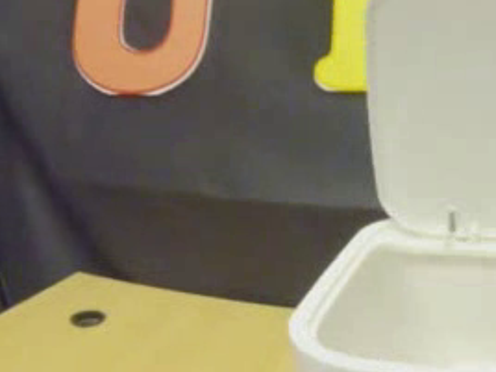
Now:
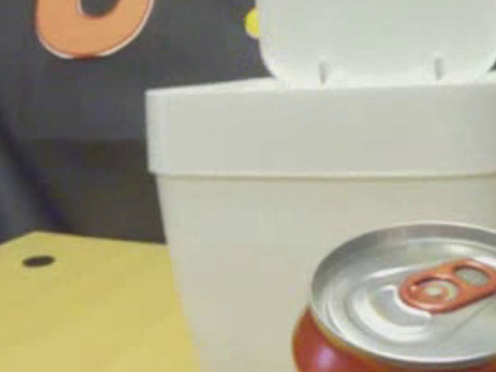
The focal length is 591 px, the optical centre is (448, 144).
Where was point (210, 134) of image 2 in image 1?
out of view
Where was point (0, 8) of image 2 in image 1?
[33, 31]
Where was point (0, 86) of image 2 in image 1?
[36, 118]
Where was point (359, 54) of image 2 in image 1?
out of view
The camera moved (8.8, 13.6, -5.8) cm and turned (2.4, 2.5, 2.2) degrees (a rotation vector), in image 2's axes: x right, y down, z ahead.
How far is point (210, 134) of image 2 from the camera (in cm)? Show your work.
Match in image 1: out of view, so can't triangulate
Depth by eye ≈ 26.4 cm
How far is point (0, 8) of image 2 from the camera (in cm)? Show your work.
Match in image 1: (33, 31)
Lens distortion: too large to triangulate
Depth by eye ≈ 86.2 cm
